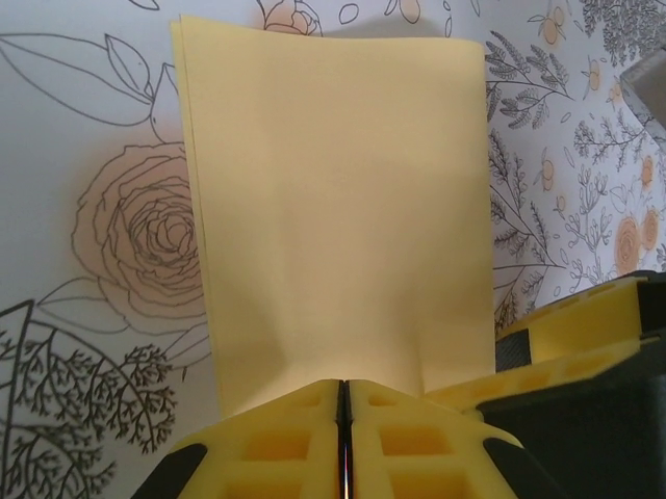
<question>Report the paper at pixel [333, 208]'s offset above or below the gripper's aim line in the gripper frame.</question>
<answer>3.3 centimeters up.</answer>
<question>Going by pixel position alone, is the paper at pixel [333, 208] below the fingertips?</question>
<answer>No.</answer>
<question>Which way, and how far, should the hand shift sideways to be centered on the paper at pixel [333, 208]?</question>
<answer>0.3 centimeters left.</answer>
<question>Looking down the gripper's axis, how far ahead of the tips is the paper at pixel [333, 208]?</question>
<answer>~3.6 centimeters.</answer>
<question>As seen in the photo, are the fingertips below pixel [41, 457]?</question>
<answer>No.</answer>
